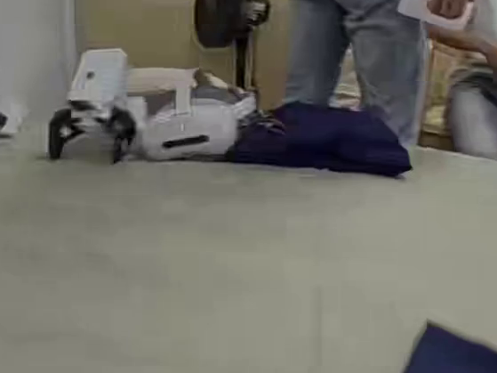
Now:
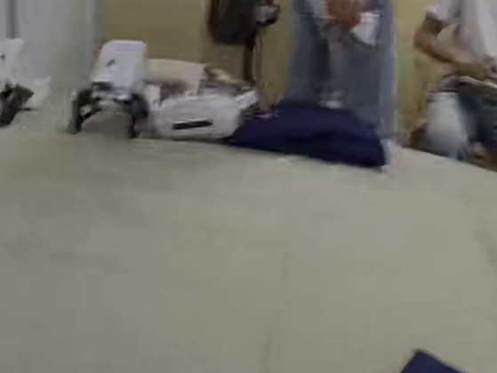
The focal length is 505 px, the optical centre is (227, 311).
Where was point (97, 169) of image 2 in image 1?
[85, 199]
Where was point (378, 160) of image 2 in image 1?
[400, 166]
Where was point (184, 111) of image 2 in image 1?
[175, 127]
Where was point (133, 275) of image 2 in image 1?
[124, 351]
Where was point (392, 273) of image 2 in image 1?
[441, 315]
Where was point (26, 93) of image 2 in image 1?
out of view
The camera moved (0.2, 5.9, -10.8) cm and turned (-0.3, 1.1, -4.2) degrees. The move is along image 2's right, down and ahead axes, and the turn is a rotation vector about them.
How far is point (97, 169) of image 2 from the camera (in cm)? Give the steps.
Match in image 1: (85, 199)
Lens distortion: too large to triangulate
Depth ~ 75.7 cm
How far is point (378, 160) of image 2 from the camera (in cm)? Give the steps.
Match in image 1: (400, 166)
Lens distortion: too large to triangulate
Depth ~ 90.3 cm
